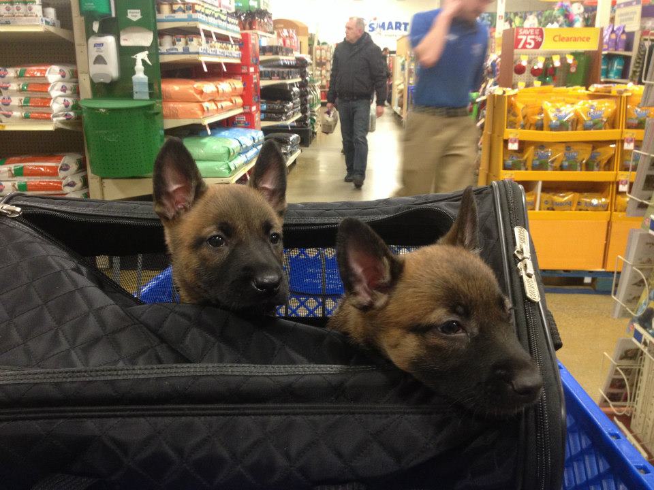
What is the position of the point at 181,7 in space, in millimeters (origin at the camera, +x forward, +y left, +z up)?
(3299, 935, 1531)

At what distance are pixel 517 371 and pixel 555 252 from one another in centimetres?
318

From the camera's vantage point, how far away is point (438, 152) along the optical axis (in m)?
2.72

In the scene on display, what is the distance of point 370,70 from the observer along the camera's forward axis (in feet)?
23.4

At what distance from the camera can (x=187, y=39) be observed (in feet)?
11.1

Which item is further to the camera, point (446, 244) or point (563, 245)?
point (563, 245)

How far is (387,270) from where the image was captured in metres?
1.17

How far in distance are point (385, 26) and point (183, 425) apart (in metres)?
19.2

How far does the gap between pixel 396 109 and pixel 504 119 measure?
1563 cm

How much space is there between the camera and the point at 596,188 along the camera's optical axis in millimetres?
3902

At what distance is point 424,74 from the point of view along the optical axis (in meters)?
2.63

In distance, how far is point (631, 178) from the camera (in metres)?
3.59

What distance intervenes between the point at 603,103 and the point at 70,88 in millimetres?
3586

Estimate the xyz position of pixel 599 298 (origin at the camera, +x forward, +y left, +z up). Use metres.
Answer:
(3.71, -1.97, -0.39)

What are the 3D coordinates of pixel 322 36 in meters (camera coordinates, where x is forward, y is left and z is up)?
(17.97, 0.16, 7.31)

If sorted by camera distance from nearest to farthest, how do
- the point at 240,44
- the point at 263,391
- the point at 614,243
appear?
the point at 263,391 → the point at 614,243 → the point at 240,44

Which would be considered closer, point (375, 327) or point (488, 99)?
point (375, 327)

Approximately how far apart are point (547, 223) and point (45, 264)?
3434 millimetres

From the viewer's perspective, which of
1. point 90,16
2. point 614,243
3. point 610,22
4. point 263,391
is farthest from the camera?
point 610,22

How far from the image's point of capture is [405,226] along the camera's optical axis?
1680mm

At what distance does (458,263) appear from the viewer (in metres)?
1.15

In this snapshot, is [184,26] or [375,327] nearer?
[375,327]

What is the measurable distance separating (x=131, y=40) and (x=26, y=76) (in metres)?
0.69
